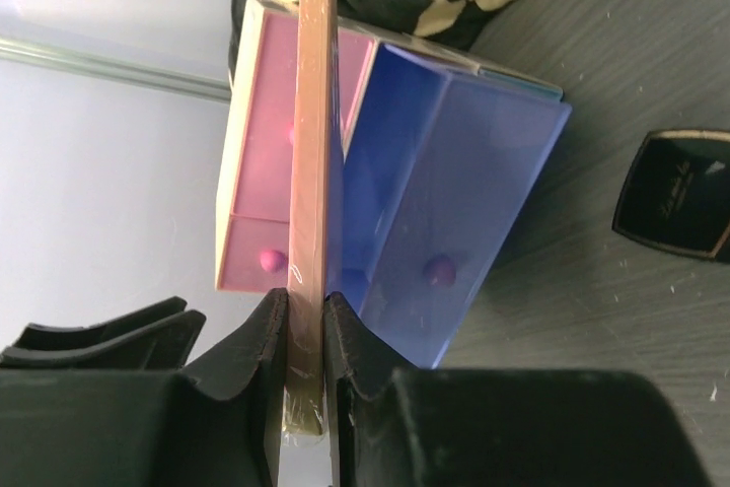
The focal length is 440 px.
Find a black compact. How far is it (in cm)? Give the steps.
Location: (680, 213)
Edges: (678, 253), (693, 129)
Size in pixels = sqrt((693 - 678)^2 + (253 - 129)^2) = 125 px
Real size ≈ 6.7 cm
Depth = focal length * real size / size in pixels = 440 * 6.7 / 125 = 23.6 cm
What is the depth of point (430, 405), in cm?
3.3
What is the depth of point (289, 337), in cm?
12.9
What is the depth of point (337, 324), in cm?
11.1
